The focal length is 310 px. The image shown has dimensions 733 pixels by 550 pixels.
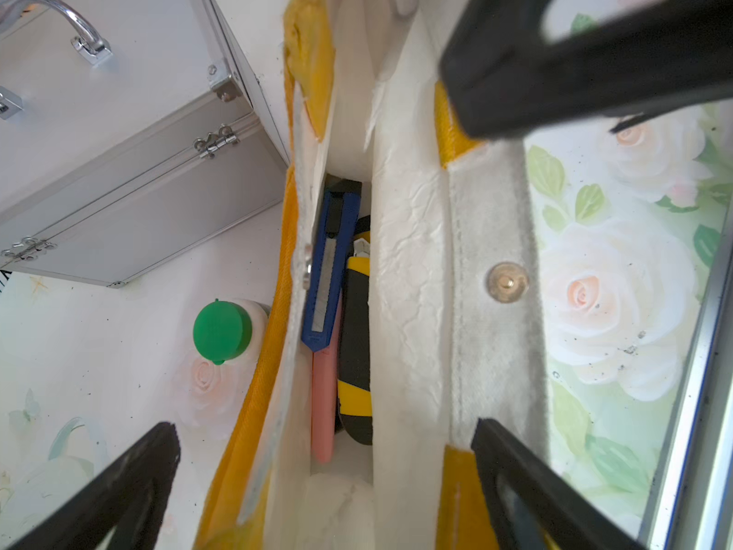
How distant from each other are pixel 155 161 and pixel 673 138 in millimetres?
443

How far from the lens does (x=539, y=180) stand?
315 mm

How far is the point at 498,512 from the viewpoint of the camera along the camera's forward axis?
0.301ft

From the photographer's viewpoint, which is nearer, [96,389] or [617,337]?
[617,337]

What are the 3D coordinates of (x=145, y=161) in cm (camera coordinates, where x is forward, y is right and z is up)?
(20.6, -16.2, 7.8)

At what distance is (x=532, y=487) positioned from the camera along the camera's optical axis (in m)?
0.078

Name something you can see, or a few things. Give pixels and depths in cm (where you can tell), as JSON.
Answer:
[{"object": "blue art knife", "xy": [330, 266], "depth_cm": 23.7}, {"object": "silver metal case", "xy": [65, 157], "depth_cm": 18.7}, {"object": "green cap", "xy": [222, 333], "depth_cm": 21.1}, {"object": "yellow-and-black cutter", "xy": [356, 362]}]

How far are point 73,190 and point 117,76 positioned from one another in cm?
8.2

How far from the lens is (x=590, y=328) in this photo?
0.956ft

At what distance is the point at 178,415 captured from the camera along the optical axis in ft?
1.000

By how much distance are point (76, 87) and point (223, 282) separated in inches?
7.66

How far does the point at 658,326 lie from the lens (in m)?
0.288

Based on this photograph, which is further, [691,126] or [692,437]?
[691,126]

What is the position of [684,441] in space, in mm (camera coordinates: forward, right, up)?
(276, 243, -120)

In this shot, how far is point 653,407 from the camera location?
279 mm

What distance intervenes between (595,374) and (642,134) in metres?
0.210

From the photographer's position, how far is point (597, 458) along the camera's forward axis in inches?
10.84

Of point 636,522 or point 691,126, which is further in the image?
point 691,126
